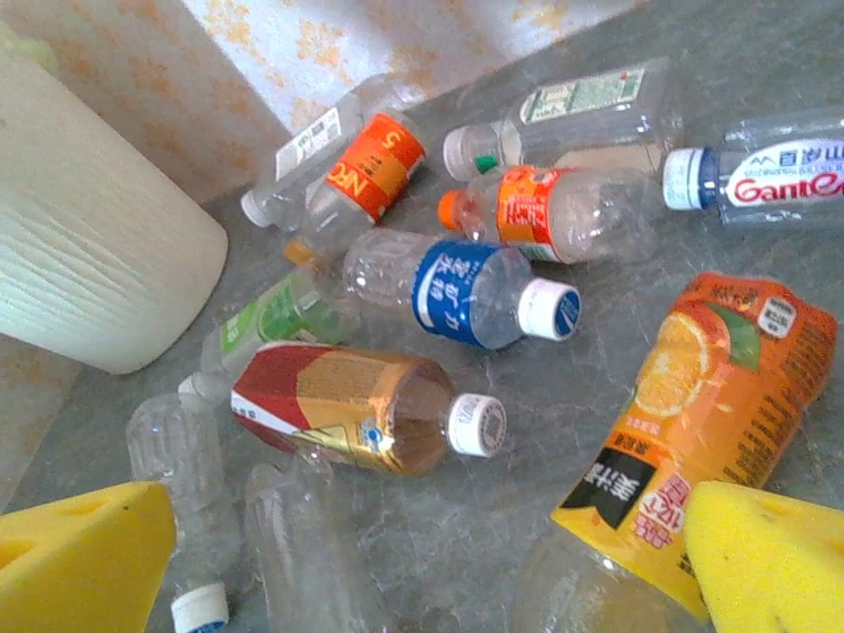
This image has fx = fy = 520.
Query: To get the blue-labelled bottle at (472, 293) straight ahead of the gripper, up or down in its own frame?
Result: down
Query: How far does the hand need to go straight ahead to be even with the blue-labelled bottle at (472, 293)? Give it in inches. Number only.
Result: 7.3
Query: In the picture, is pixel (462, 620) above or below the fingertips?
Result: below
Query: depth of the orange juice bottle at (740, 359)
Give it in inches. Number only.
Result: 7.5
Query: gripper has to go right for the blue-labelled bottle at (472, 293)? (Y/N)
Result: Y
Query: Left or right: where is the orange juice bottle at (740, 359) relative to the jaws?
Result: right
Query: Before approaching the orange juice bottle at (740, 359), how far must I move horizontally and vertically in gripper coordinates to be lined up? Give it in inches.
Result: right by 4.6, down by 1.0
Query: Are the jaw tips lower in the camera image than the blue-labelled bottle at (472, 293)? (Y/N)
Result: Y
